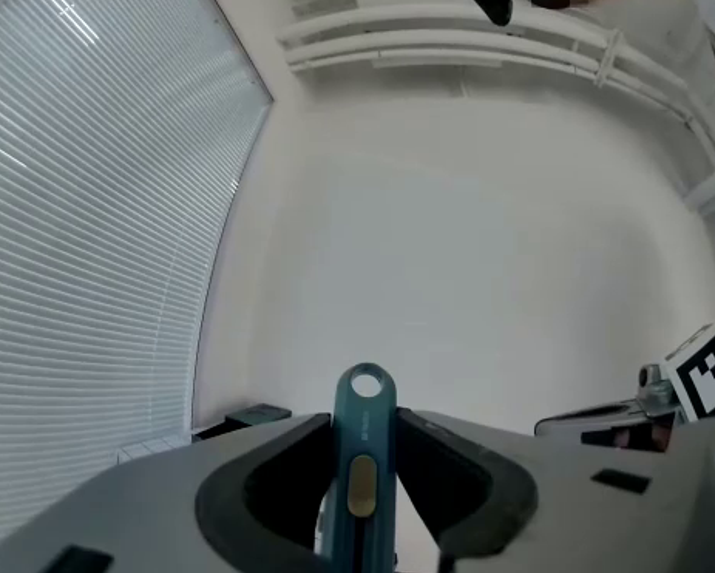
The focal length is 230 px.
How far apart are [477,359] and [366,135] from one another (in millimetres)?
1154

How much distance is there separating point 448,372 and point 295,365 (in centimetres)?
57.8

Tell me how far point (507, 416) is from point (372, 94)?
173.9 centimetres

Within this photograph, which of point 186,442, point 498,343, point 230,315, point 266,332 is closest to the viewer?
point 186,442

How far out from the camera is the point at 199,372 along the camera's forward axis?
670 mm

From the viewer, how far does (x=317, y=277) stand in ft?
3.109

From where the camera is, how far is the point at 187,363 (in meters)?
0.643

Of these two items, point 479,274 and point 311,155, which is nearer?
point 479,274

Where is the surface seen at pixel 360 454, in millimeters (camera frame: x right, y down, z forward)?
(1, 74, 88)

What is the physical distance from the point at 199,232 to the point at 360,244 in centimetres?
59.8

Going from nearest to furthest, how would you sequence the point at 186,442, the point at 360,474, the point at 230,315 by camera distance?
the point at 360,474, the point at 186,442, the point at 230,315

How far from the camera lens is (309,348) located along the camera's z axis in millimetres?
878

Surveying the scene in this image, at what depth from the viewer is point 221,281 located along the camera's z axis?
784mm

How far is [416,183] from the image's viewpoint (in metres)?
0.966

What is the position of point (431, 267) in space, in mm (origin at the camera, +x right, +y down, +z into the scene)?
(280, -72, 860)

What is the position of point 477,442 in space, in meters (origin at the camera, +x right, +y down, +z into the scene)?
(0.037, 0.047, 0.057)

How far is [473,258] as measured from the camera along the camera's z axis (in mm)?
836

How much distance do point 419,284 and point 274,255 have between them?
0.642m

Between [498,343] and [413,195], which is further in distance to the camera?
[413,195]

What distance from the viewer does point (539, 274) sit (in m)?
0.767

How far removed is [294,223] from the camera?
1.040m

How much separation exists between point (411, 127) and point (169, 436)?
161.6cm

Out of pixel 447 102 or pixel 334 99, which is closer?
pixel 447 102
